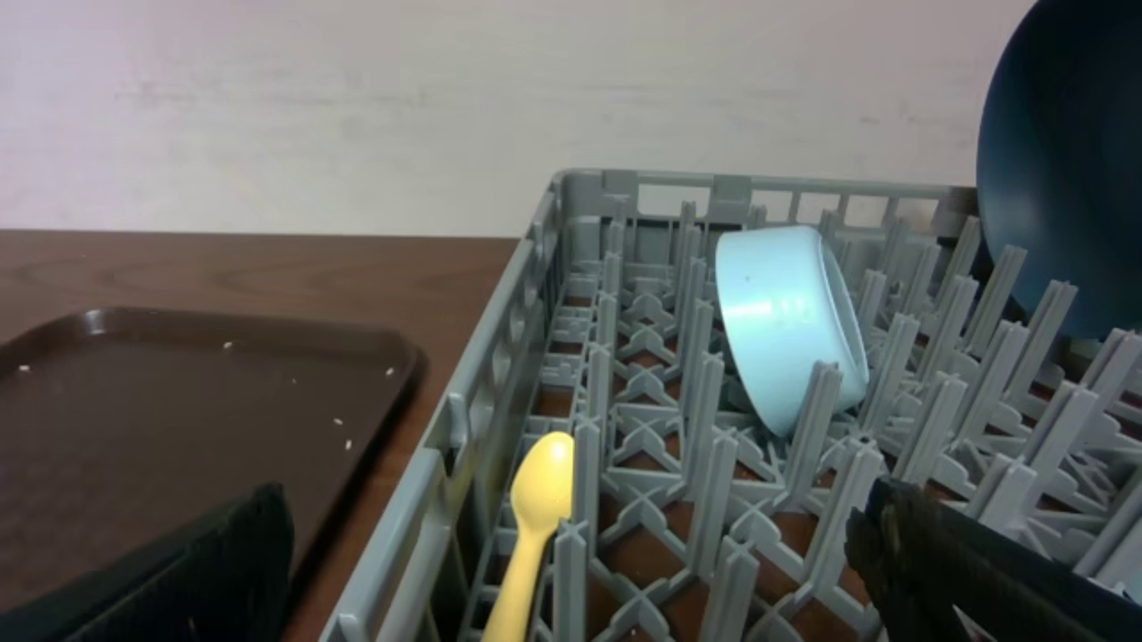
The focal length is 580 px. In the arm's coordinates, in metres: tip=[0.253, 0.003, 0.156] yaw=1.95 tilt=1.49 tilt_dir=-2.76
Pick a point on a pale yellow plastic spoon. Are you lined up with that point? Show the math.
Pale yellow plastic spoon: at (545, 475)
Going straight down, the gripper lands: below the image
Error right in the image: about -0.012 m
Error up in the image: about 0.136 m
Image right, in the arm's axes = (cos(yaw), sin(yaw)) = (cos(1.95), sin(1.95)) = (-0.370, 0.929)
Image up, in the arm's axes = (-sin(yaw), cos(yaw)) = (-0.929, -0.370)
Move = error right * image right + error up * image up = -0.012 * (-0.370, 0.929) + 0.136 * (-0.929, -0.370) = (-0.122, -0.061) m
New position = tip + move = (0.253, 0.003) + (-0.122, -0.061) = (0.131, -0.058) m
Length of the move = sqrt((-0.122)^2 + (-0.061)^2) = 0.136 m
Lined up (within 0.02 m)? 0.136 >= 0.02, so no
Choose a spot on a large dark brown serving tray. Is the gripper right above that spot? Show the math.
Large dark brown serving tray: at (172, 407)
Going straight down, the gripper lands: below the image
Error right in the image: about -0.260 m
Error up in the image: about 0.229 m
Image right, in the arm's axes = (cos(yaw), sin(yaw)) = (cos(1.95), sin(1.95)) = (-0.370, 0.929)
Image up, in the arm's axes = (-sin(yaw), cos(yaw)) = (-0.929, -0.370)
Move = error right * image right + error up * image up = -0.260 * (-0.370, 0.929) + 0.229 * (-0.929, -0.370) = (-0.117, -0.326) m
New position = tip + move = (0.253, 0.003) + (-0.117, -0.326) = (0.136, -0.323) m
Length of the move = sqrt((-0.117)^2 + (-0.326)^2) = 0.346 m
Lined up (within 0.02 m)? 0.346 >= 0.02, so no
